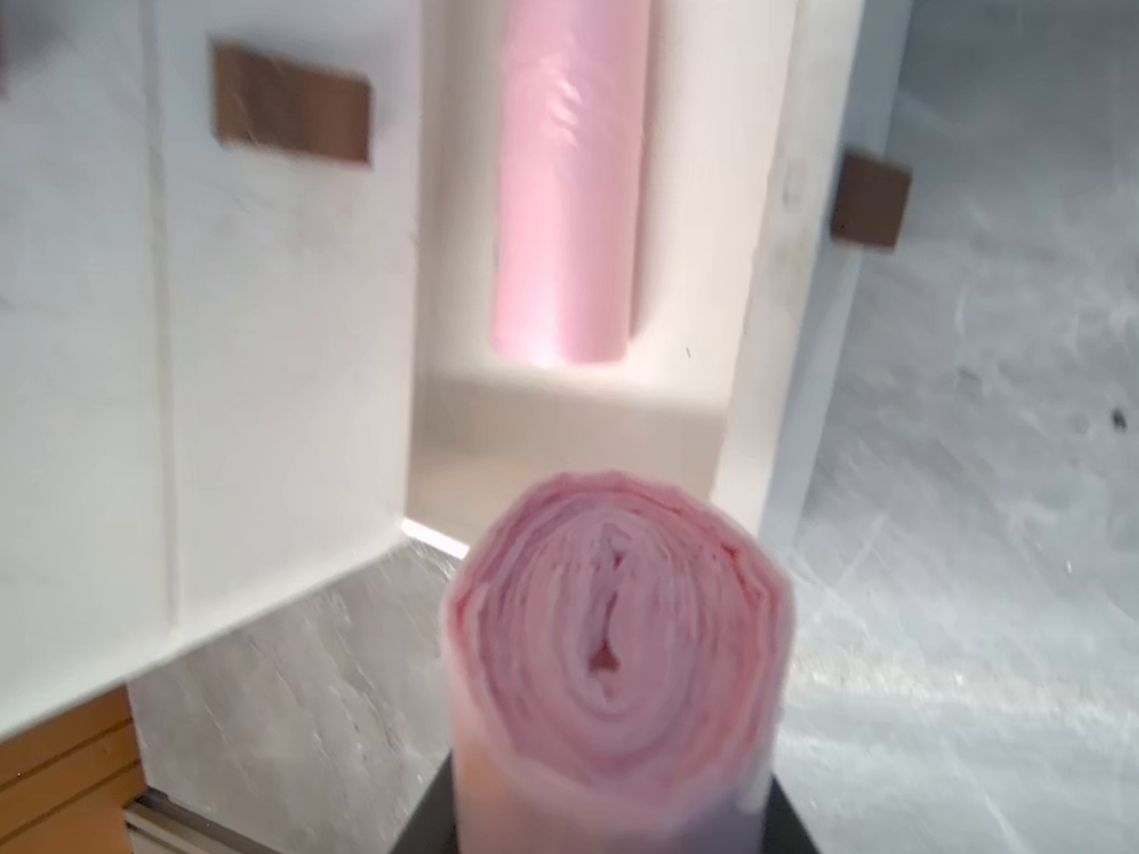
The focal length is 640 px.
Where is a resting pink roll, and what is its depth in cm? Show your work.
Position in the image: (572, 145)
Edges: (501, 130), (644, 136)
Span in pixels = √((644 - 501)² + (136 - 130)²) = 143 px
True span ≈ 4.6 cm
Distance from the camera = focal length · true span / span in pixels = 640 · 4.6 / 143 = 20.6 cm
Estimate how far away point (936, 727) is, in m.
0.219
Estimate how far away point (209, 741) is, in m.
0.475
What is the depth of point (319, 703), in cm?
39.8
